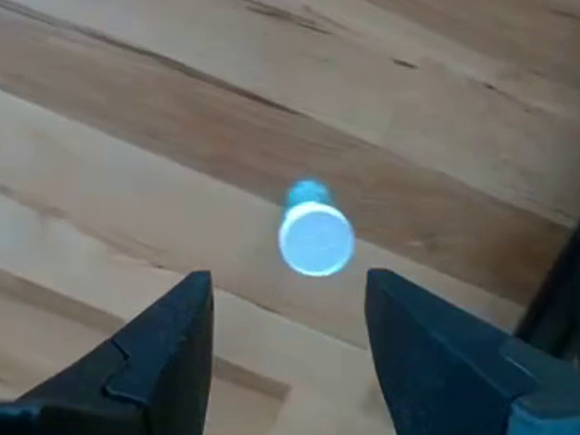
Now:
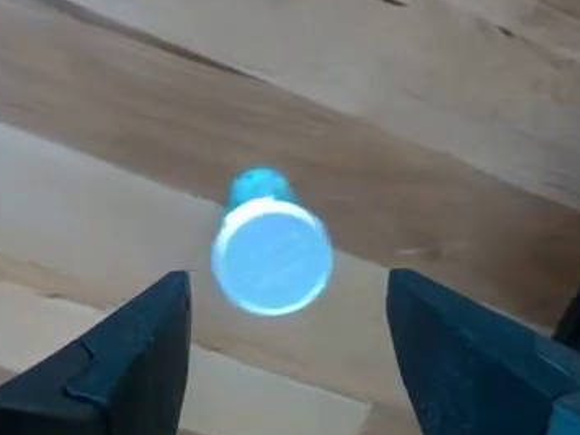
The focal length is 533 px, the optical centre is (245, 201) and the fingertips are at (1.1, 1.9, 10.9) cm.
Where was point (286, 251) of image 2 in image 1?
[324, 233]
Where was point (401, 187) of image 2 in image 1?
[410, 196]
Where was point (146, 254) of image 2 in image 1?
[224, 237]
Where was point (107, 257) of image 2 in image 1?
[197, 239]
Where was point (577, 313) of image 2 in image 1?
[543, 296]
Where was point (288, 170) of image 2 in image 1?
[328, 182]
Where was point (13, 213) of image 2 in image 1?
[134, 207]
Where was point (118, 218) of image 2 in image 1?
[207, 212]
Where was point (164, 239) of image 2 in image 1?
[236, 227]
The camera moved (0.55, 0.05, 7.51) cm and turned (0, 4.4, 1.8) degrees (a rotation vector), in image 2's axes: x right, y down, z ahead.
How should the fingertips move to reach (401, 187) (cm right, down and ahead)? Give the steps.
Same point in image 1: (410, 196)
Lens distortion: small
With the camera's turn undone = (410, 196) rotated by (0, -4.4, -1.8) degrees = (366, 192)
Parallax in x = 366 − 401 = -35 px
Pixels from centre = 366 − 245 = 121 px
Depth = (focal length × move right − pixels from centre × move ahead) ÷ parallax = (533 × 0.55 − 121 × 7.51) ÷ (-35) = (293.15 − 908.71) ÷ (-35) = -615.56 ÷ (-35) = 17.6 cm
Right of the camera = (x − centre x) × depth ÷ focal length = (401 − 245) × 17.6 ÷ 533 = 5.2 cm
Down from the camera = (y − centre y) × depth ÷ focal length = (187 − 201) × 17.6 ÷ 533 = -0.5 cm
From the fingertips = (right, down, depth) − fingertips = (5.2, -0.5, 17.6) − (1.1, 1.9, 10.9) = (4.1, -2.4, 6.7) cm
Between the fingers? no
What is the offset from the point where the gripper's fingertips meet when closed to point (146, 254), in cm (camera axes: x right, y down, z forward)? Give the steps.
Same point in image 1: (224, 237)
Lens distortion: small
With the camera's turn undone = (224, 237) rotated by (0, -4.4, -1.8) degrees = (184, 239)
Parallax in x = 184 − 146 = 38 px
Pixels from centre = 184 − 245 = -61 px
Depth = (focal length × move right − pixels from centre × move ahead) ÷ parallax = (533 × 0.55 − (-61) × 7.51) ÷ 38 = (293.15 − (-458.11)) ÷ 38 = 751.26 ÷ 38 = 19.8 cm
Right of the camera = (x − centre x) × depth ÷ focal length = (146 − 245) × 19.8 ÷ 533 = -3.7 cm
Down from the camera = (y − centre y) × depth ÷ focal length = (254 − 201) × 19.8 ÷ 533 = 2.0 cm
From the fingertips = (right, down, depth) − fingertips = (-3.7, 2.0, 19.8) − (1.1, 1.9, 10.9) = (-4.8, 0.1, 8.9) cm
Between the fingers? no
